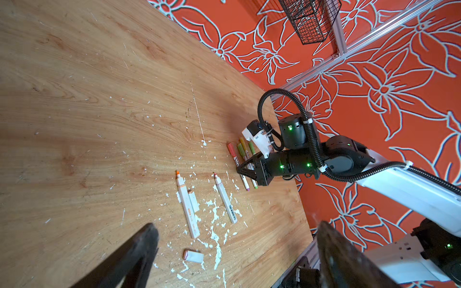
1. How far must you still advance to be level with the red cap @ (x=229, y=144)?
The forward offset of the red cap @ (x=229, y=144) from the gripper's fingertips along the gripper's pointing direction is 14.2 inches.
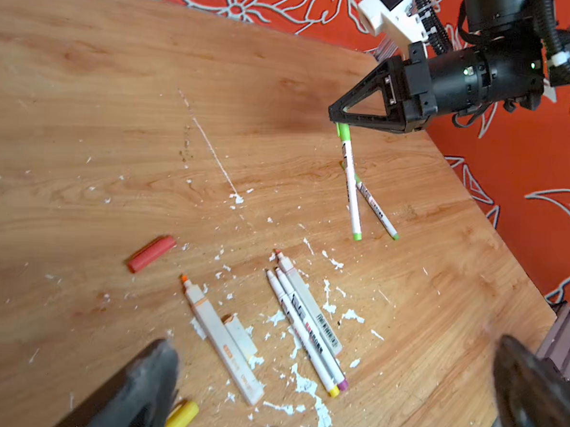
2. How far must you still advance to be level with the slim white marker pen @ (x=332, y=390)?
The forward offset of the slim white marker pen @ (x=332, y=390) from the gripper's fingertips along the gripper's pointing direction is 5.0 inches.
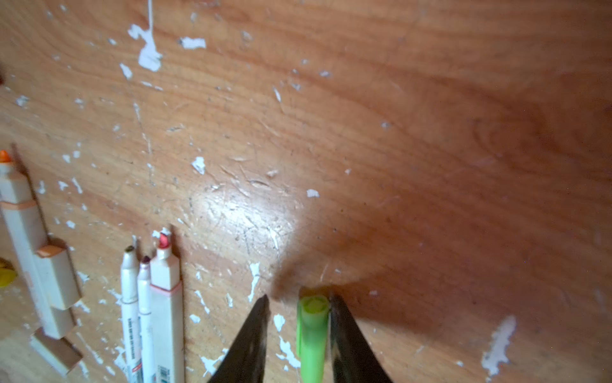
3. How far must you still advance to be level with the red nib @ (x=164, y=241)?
The forward offset of the red nib @ (x=164, y=241) from the gripper's fingertips along the gripper's pointing direction is 0.8 inches.
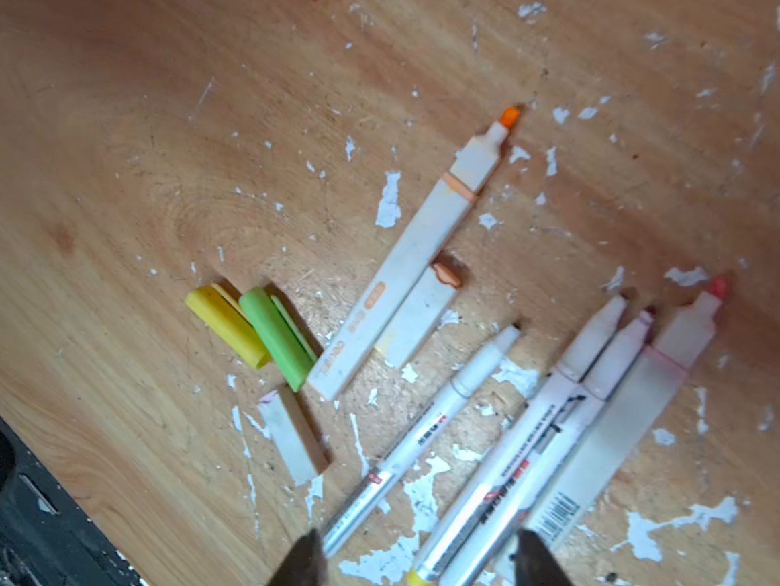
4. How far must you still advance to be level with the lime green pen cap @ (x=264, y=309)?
The forward offset of the lime green pen cap @ (x=264, y=309) from the gripper's fingertips along the gripper's pointing direction is 4.0 inches.
